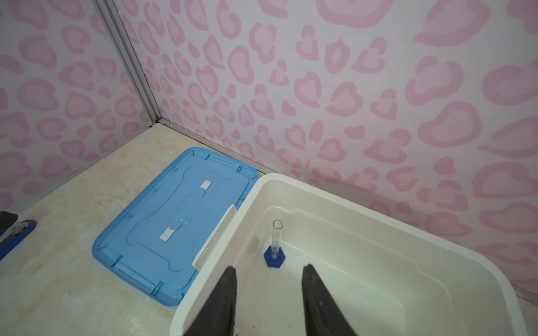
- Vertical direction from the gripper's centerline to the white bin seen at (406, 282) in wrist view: down
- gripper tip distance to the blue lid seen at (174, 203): 43 centimeters
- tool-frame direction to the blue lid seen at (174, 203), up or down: down
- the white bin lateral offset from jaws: 23 centimeters right
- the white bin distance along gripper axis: 13 centimeters
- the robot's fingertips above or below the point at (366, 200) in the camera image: below
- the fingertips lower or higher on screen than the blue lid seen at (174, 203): lower
